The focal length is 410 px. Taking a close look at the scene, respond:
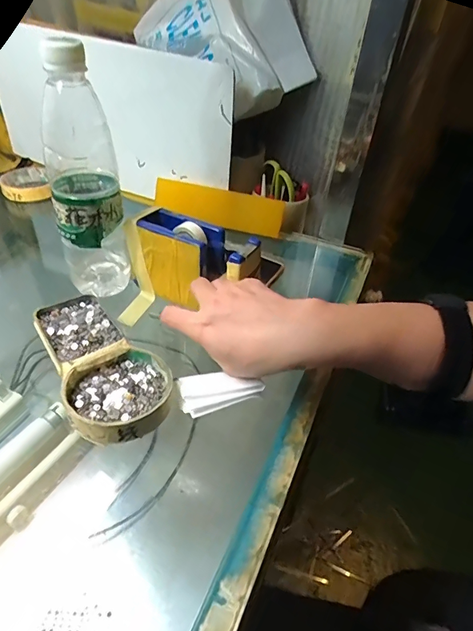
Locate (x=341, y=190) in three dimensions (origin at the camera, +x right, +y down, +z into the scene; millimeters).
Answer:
(144, -172, 563)

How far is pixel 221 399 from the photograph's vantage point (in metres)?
0.32

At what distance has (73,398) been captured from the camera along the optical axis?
32.4cm

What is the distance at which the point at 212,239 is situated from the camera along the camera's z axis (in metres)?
0.41

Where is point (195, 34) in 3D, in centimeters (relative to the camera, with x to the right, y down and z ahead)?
(-5.4, -37.3, 54.4)

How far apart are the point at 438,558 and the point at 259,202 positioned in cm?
104.7

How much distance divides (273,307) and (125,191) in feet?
1.46

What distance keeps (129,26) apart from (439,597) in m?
0.92

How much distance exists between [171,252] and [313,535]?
3.039ft

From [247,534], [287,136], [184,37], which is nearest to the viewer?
[247,534]

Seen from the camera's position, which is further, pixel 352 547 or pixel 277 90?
pixel 352 547

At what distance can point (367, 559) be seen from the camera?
3.353ft

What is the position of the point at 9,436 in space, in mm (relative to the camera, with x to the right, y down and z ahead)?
(-274, 146, 495)

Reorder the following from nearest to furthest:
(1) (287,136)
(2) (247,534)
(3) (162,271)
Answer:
(2) (247,534) < (3) (162,271) < (1) (287,136)

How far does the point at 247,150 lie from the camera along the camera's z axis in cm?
67.5

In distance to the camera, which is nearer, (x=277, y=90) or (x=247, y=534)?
(x=247, y=534)

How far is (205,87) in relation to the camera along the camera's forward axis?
0.50m

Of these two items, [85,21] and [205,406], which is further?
[85,21]

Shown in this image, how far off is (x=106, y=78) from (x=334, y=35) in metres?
0.30

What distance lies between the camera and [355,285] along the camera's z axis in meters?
0.49

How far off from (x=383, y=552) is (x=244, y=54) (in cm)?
112.5

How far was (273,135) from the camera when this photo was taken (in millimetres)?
634

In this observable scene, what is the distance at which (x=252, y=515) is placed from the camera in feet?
0.90
